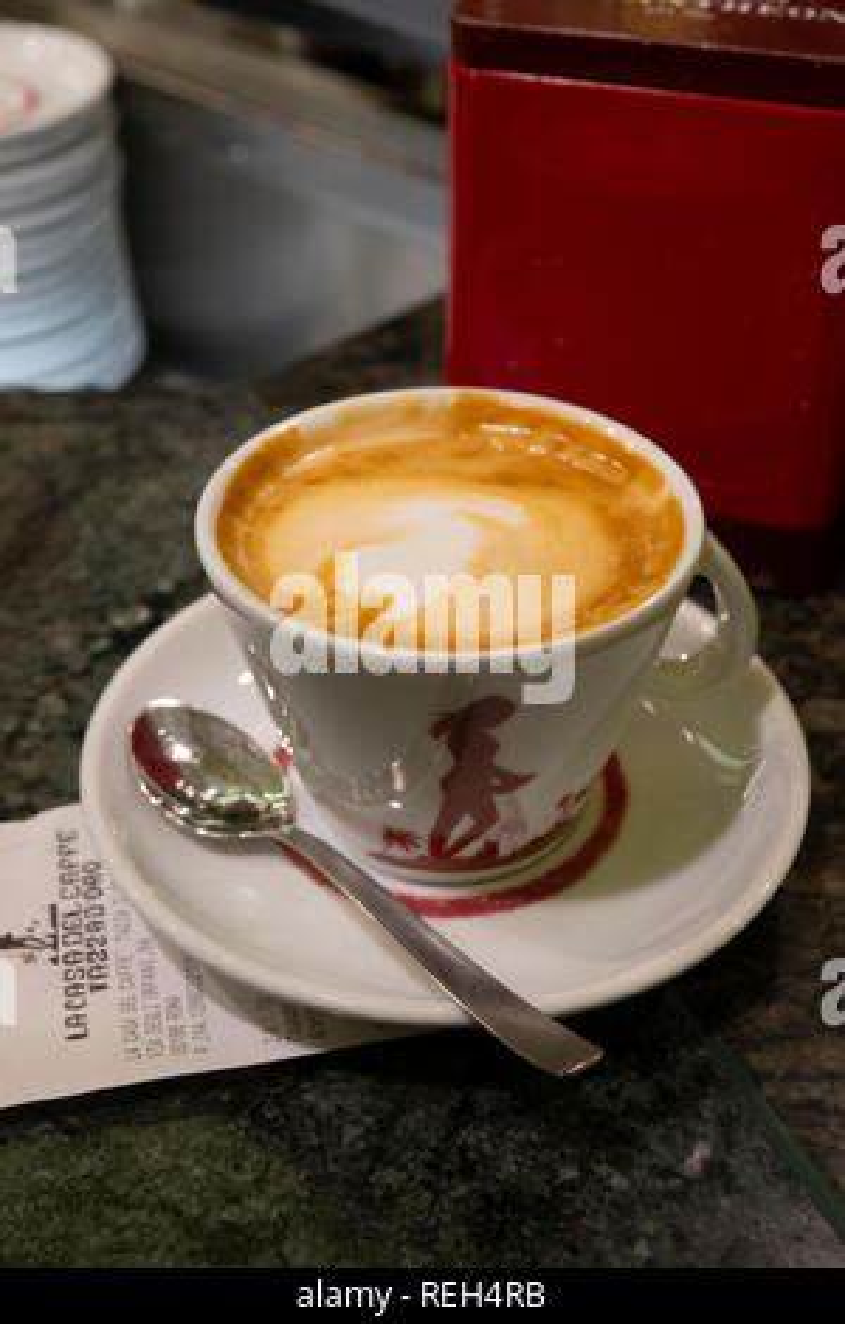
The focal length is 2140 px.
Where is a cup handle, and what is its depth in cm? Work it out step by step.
Pixel: (722, 638)
Edges: (688, 697), (736, 564)
Apparent size = √((736 − 688)² + (697 − 564)²) = 141 px
Physical size ≈ 3.0 cm
Depth = focal length × physical size ÷ apparent size = 2140 × 3.0 ÷ 141 = 45.5 cm
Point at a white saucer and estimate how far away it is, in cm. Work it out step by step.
Pixel: (533, 947)
Edges: (99, 846), (792, 852)
Apparent size = √((792 − 99)² + (852 − 846)²) = 693 px
Physical size ≈ 14.1 cm
Depth = focal length × physical size ÷ apparent size = 2140 × 14.1 ÷ 693 = 43.5 cm
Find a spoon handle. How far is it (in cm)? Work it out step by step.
Pixel: (454, 967)
Edges: (291, 832), (578, 1071)
Apparent size = √((578 − 291)² + (1071 − 832)²) = 373 px
Physical size ≈ 7.0 cm
Depth = focal length × physical size ÷ apparent size = 2140 × 7.0 ÷ 373 = 40.2 cm
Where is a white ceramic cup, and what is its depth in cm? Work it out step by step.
Pixel: (477, 725)
Edges: (285, 747), (753, 623)
Apparent size = √((753 − 285)² + (747 − 623)²) = 484 px
Physical size ≈ 9.6 cm
Depth = focal length × physical size ÷ apparent size = 2140 × 9.6 ÷ 484 = 42.4 cm
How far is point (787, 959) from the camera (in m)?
0.45
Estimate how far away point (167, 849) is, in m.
0.44
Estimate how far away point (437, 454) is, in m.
0.47
